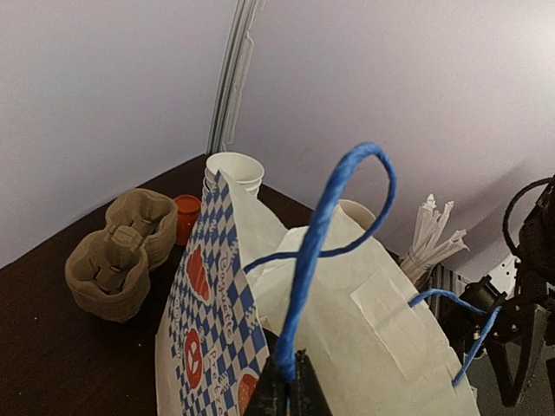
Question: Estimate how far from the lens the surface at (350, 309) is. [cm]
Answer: 26.4 cm

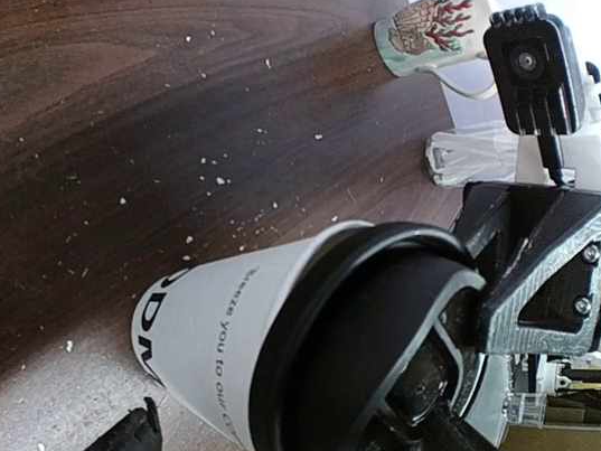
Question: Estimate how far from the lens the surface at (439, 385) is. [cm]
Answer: 9.2 cm

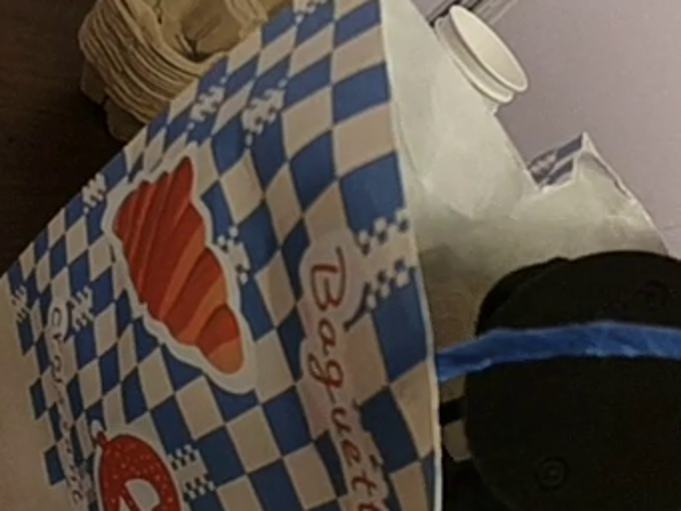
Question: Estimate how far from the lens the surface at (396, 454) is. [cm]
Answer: 9.8 cm

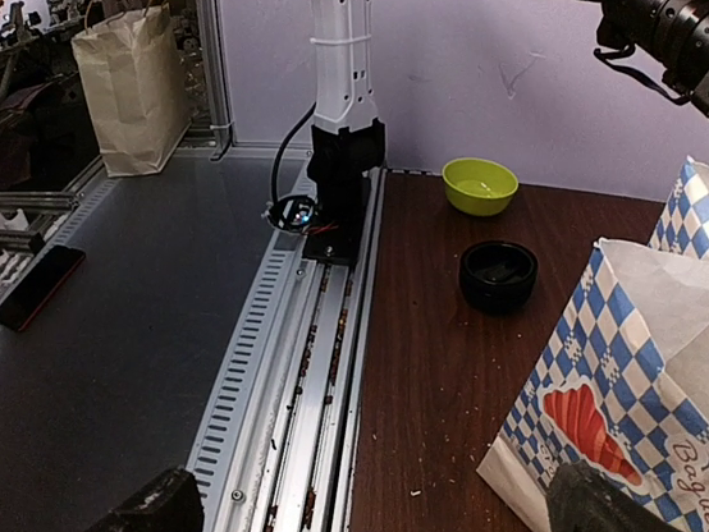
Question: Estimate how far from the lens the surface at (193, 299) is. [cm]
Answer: 48.9 cm

